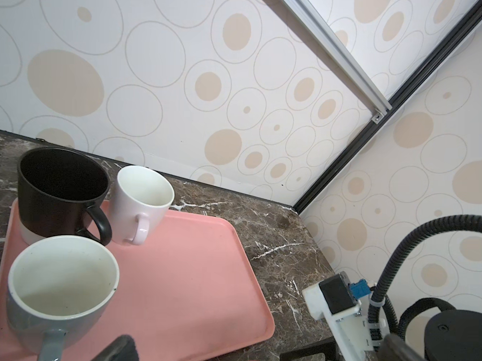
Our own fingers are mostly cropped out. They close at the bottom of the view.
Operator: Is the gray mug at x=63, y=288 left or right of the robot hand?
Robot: For the gray mug at x=63, y=288, it's left.
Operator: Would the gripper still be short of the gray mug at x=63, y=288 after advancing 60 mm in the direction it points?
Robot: Yes.
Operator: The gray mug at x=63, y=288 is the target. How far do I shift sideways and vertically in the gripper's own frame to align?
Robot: Move 217 mm to the left and 107 mm down.
